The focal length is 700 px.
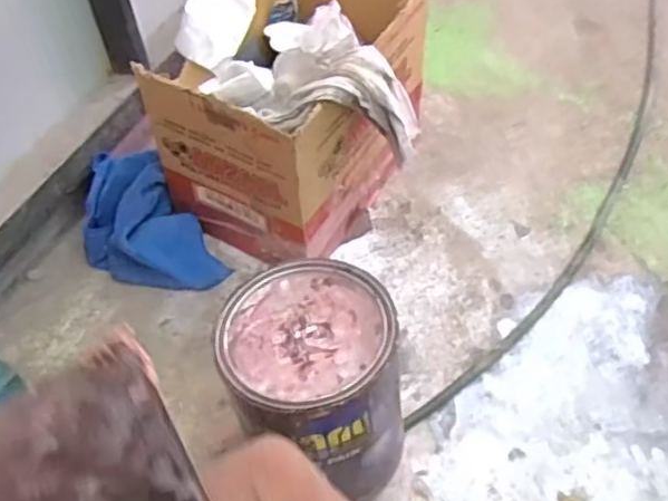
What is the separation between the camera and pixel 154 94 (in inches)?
30.66

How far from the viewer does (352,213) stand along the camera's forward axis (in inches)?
36.33

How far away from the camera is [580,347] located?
81.6 centimetres

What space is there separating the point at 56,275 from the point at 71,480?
0.801m

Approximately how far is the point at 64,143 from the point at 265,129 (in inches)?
12.23

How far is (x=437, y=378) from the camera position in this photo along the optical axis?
0.804m

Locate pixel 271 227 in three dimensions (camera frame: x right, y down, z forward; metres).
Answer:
(-0.075, -0.028, 0.842)

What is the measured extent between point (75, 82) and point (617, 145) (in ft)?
2.495

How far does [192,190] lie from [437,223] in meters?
0.328

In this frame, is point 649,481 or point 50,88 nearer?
point 649,481

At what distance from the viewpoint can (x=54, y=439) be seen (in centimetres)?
16.0

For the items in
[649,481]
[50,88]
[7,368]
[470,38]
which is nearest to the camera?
[649,481]

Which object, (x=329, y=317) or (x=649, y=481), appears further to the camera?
(x=649, y=481)

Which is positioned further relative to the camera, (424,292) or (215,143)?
(424,292)

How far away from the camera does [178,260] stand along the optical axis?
0.876 meters

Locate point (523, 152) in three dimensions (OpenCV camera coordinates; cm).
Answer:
(28.0, -14.5, 101.6)

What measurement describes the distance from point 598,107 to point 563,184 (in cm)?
17.7

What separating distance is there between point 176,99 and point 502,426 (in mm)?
504

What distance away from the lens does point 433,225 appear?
3.100 feet

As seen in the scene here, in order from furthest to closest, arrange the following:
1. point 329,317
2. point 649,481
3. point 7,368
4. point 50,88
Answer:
point 50,88, point 7,368, point 649,481, point 329,317

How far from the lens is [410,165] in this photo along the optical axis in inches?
39.75

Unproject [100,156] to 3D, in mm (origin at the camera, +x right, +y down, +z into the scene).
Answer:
(-293, -118, 892)

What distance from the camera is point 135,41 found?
90.6cm
